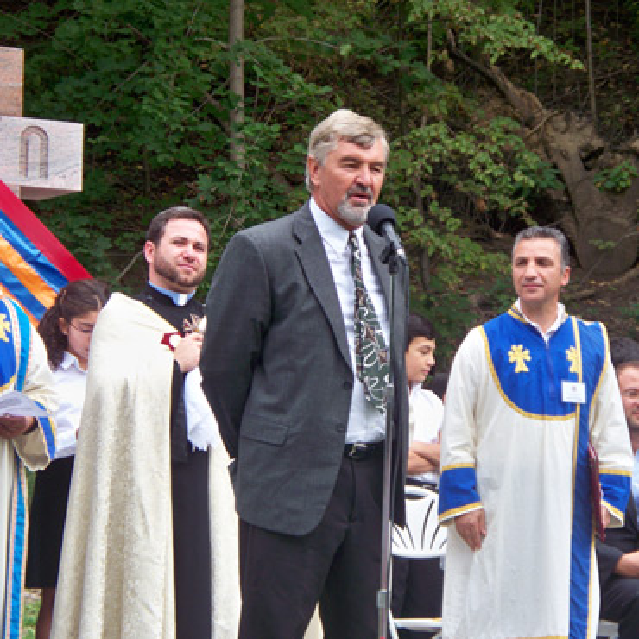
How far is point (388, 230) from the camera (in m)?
3.709
